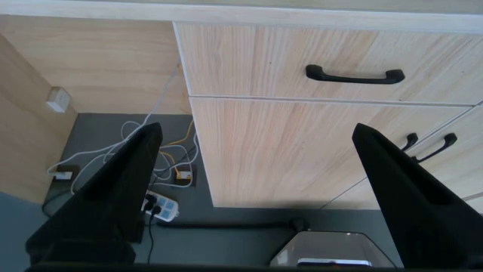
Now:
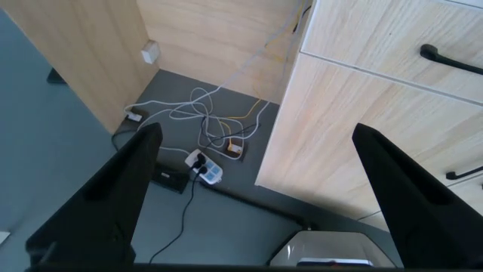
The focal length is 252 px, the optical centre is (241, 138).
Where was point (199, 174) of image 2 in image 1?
[154, 216]
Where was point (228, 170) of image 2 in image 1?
[183, 200]
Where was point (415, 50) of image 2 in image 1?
[301, 72]
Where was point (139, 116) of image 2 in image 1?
[69, 173]
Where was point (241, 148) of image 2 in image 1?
[190, 173]
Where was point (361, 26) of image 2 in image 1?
[237, 62]
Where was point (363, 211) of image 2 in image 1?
[323, 201]
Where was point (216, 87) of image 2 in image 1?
[146, 115]
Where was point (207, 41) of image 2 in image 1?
[117, 74]
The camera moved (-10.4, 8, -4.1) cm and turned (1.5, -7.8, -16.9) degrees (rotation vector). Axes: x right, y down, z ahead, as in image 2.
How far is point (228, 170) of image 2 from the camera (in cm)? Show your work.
Match in image 1: (183, 200)
Lens distortion: small
With the camera's turn undone = (183, 200) rotated by (-1.5, 7.8, 16.9) degrees = (202, 191)
Parallax in x = 202 − 228 = -26 px
Pixels from centre = 202 − 241 = -39 px
Depth = (focal length × move right − pixels from centre × move ahead) ÷ parallax = (252 × (-10.4) − (-39) × (-4.1)) ÷ (-26) = (-2620.8 − 159.9) ÷ (-26) = -2780.7 ÷ (-26) = 106.9 cm
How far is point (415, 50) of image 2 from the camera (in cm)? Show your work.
Match in image 1: (301, 72)
Lens distortion: small
With the camera's turn undone = (301, 72) rotated by (-1.5, 7.8, 16.9) degrees = (354, 102)
Parallax in x = 354 − 415 = -61 px
Pixels from centre = 354 − 241 = 113 px
Depth = (focal length × move right − pixels from centre × move ahead) ÷ parallax = (252 × (-10.4) − 113 × (-4.1)) ÷ (-61) = (-2620.8 − (-463.3)) ÷ (-61) = -2157.5 ÷ (-61) = 35.4 cm
